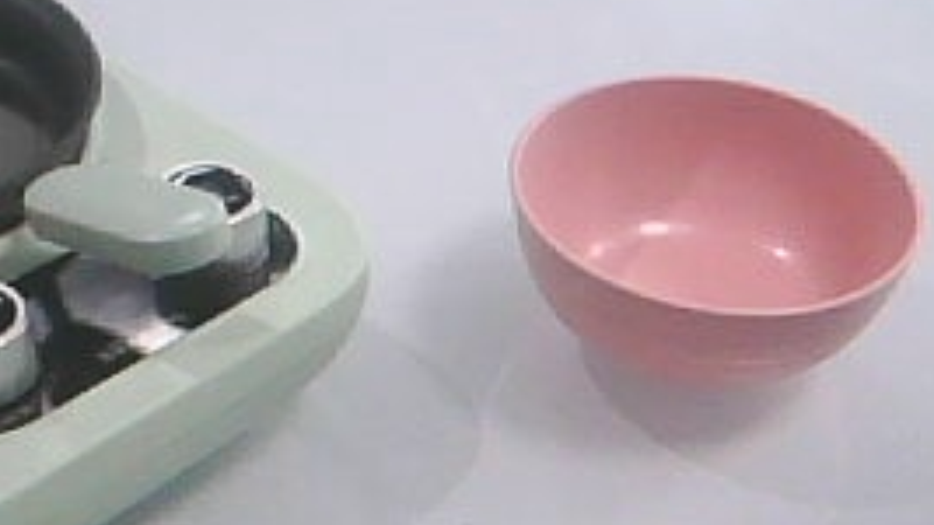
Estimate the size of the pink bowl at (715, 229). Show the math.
Real size ≈ 13.2 cm
Opposite edges: (519, 229), (918, 229)
Size in pixels = 918 - 519 = 399 px
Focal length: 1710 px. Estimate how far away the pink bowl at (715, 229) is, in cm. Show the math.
Depth = focal length * real size / size in pixels = 1710 * 13.2 / 399 = 56.6 cm
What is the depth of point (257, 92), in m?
0.684
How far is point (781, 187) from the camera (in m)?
0.606
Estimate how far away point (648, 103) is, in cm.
60.8
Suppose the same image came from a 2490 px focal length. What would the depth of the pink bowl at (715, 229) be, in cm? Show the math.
Depth = focal length * real size / size in pixels = 2490 * 13.2 / 399 = 82.4 cm
